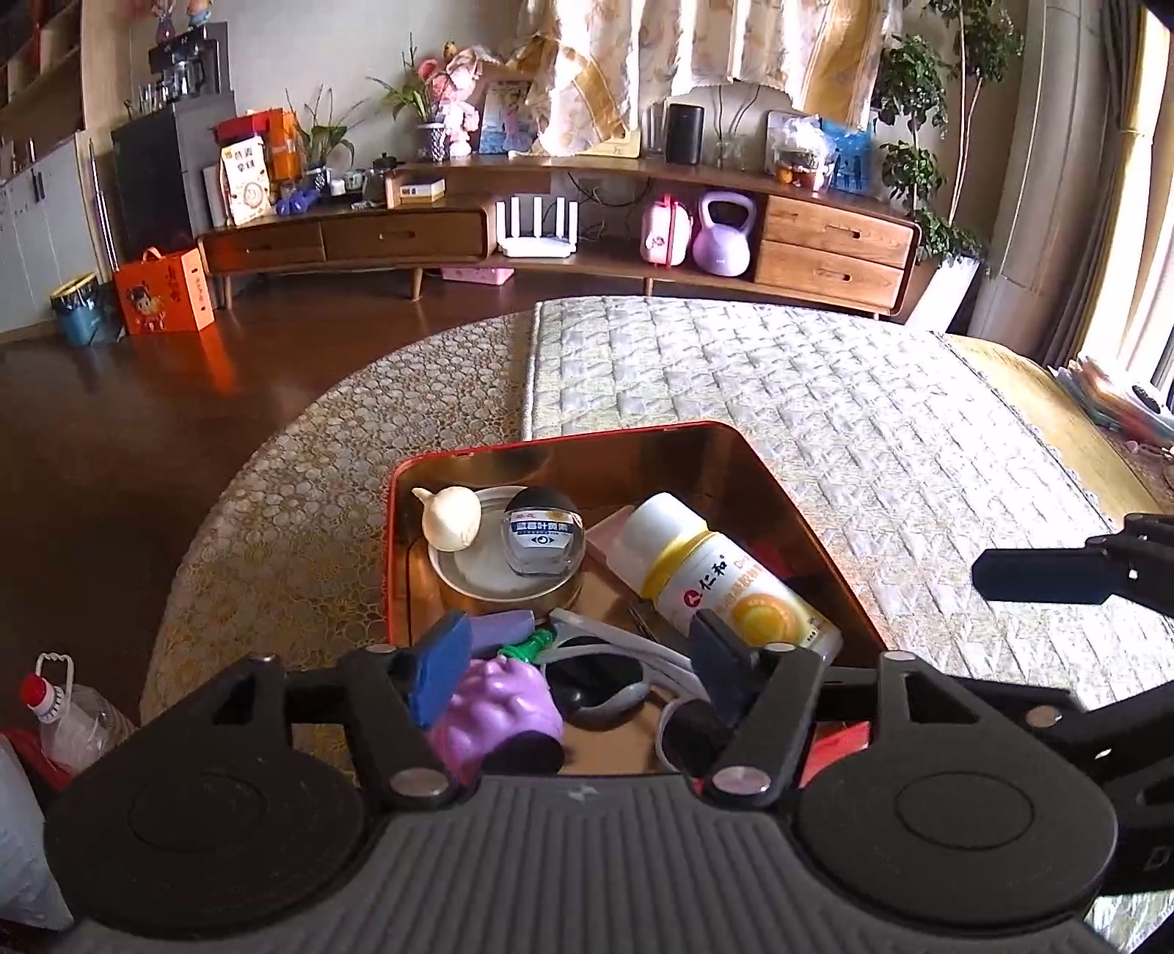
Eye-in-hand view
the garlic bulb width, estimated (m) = 0.027
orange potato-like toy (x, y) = No orange potato-like toy in view
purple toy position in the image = (499, 716)
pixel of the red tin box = (558, 447)
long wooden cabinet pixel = (599, 266)
